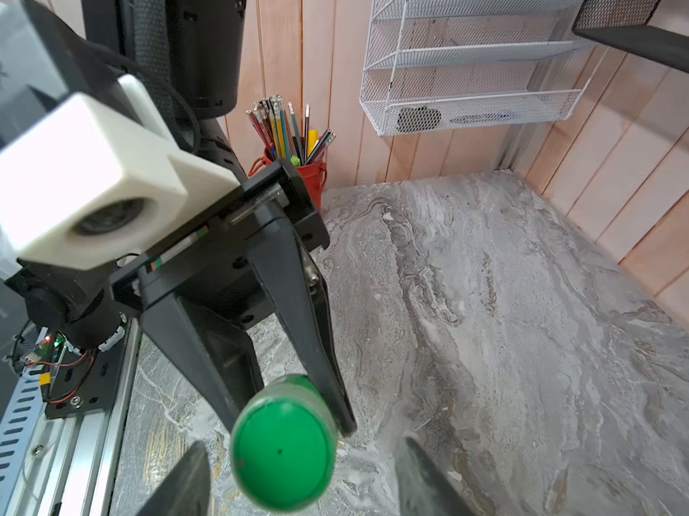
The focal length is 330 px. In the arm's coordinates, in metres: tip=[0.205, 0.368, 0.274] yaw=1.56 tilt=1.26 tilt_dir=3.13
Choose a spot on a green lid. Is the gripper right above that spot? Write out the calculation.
Green lid: at (282, 457)
Going straight down, the gripper lands at: (308, 458)
Gap right in the image ~ -0.008 m
Gap up in the image ~ 0.000 m
Image right, in the arm's axes = (cos(yaw), sin(yaw)) = (cos(1.56), sin(1.56)) = (0.011, 1.000)
Image up, in the arm's axes = (-sin(yaw), cos(yaw)) = (-1.000, 0.011)
Move = gap right * image right + gap up * image up = -0.008 * (0.011, 1.000) + 0.000 * (-1.000, 0.011) = (0.000, -0.008) m
Goal = tip + move = (0.205, 0.368) + (0.000, -0.008) = (0.205, 0.360) m
Distance to move = sqrt(0.000**2 + (-0.008)**2) = 0.008 m
Lined up (within 0.02 m)? 0.008 < 0.02, so yes
